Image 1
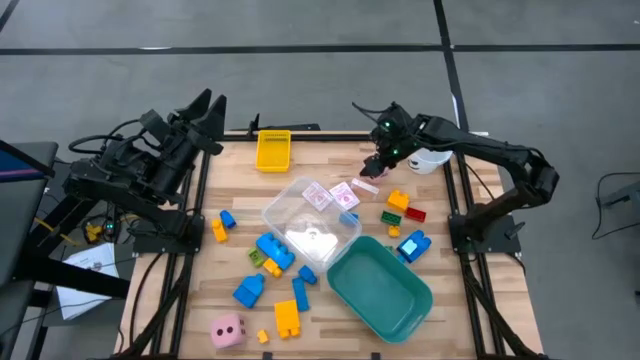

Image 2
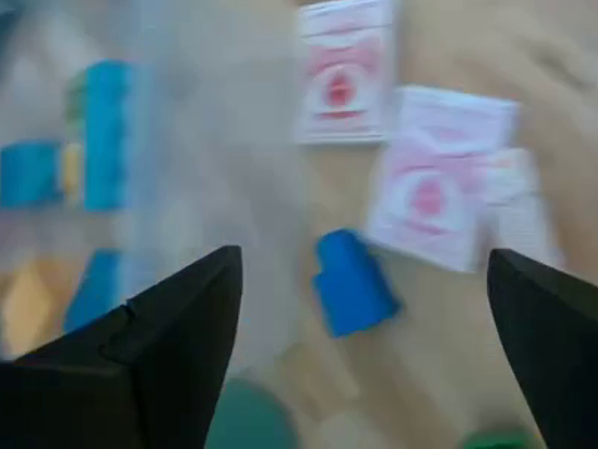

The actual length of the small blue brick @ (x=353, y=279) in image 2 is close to 2.4 in.
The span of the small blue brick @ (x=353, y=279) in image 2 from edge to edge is 1.6 in.
